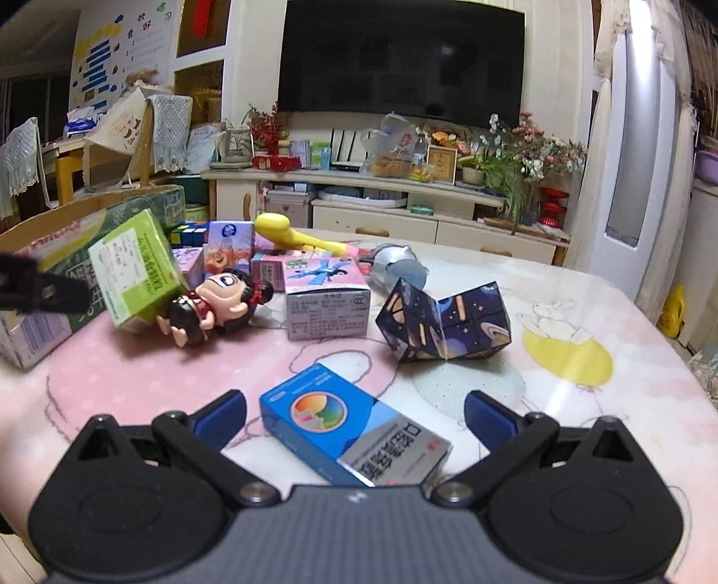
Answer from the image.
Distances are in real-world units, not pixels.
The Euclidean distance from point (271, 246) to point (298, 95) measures 56.8 in.
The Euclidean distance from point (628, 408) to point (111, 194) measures 28.0 in.
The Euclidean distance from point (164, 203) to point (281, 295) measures 7.9 in.
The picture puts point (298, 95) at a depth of 54.2 in.
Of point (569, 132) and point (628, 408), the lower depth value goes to point (628, 408).
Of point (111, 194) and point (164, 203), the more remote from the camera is point (111, 194).
